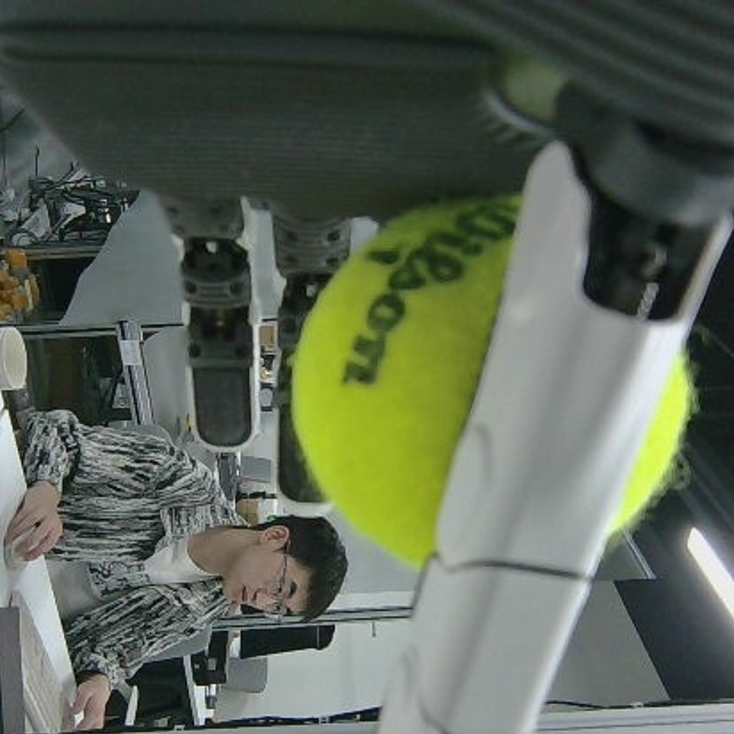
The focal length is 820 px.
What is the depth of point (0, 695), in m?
1.102
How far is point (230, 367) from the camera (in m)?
0.202
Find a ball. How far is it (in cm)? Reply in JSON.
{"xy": [396, 334], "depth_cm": 10.8}
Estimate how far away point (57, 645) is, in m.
1.533
